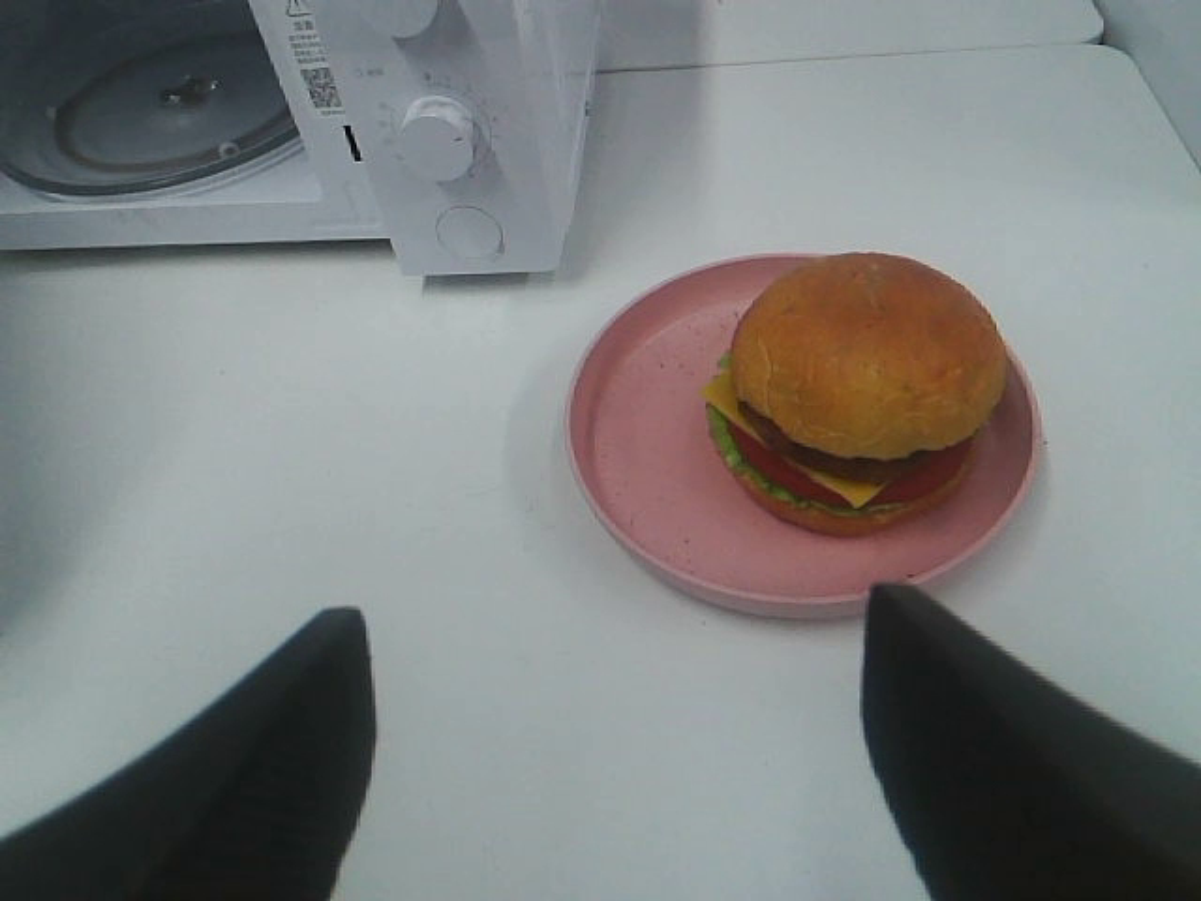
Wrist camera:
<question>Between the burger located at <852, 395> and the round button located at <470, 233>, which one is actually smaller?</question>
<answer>the round button</answer>
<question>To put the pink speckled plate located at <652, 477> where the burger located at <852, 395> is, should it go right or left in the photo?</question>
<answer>right</answer>
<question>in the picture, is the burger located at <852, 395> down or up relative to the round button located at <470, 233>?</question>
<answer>down</answer>
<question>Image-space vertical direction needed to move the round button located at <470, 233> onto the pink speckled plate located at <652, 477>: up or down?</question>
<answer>down</answer>
